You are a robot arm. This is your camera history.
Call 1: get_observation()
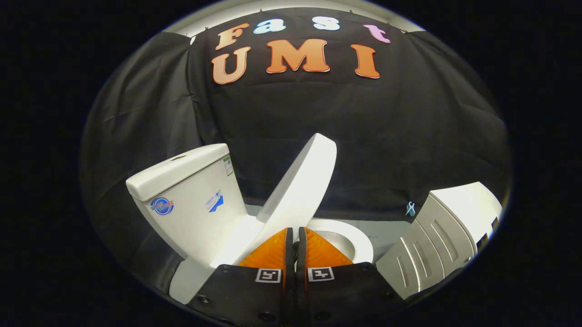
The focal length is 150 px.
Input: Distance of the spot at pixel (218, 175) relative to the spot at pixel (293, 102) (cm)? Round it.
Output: 70 cm
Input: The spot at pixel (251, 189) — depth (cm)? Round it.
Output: 130 cm
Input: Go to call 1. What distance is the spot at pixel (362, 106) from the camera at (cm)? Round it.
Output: 79 cm
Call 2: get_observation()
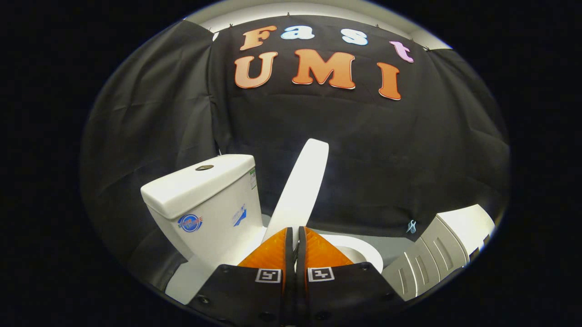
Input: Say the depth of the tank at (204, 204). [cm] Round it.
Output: 26 cm
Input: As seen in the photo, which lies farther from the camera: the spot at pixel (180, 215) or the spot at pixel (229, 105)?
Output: The spot at pixel (229, 105)
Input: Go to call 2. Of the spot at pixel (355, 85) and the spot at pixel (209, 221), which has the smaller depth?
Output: The spot at pixel (209, 221)
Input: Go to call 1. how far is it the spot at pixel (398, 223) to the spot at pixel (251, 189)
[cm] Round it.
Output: 144 cm
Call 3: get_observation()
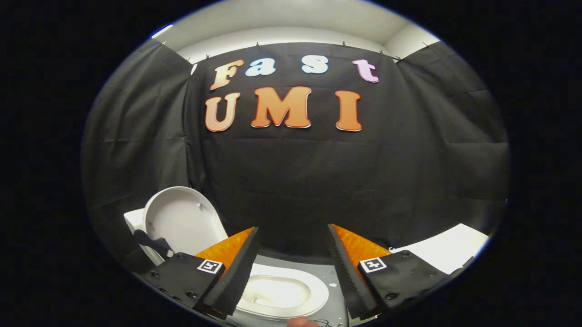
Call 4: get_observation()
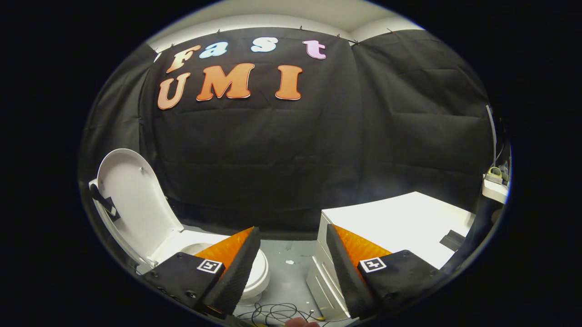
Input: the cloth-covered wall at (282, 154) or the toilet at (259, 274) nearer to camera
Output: The toilet
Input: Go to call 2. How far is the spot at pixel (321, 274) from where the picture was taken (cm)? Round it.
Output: 6 cm
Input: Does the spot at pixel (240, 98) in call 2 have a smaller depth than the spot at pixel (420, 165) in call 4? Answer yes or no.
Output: No
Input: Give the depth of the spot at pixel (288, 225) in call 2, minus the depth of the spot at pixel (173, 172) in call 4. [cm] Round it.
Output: -78 cm
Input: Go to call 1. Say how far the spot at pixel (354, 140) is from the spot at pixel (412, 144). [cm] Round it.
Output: 46 cm
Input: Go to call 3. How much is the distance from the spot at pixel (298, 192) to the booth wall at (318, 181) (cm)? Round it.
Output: 16 cm
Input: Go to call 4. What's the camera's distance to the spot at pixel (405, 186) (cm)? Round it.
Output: 88 cm
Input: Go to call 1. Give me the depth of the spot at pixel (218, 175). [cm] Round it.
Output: 45 cm
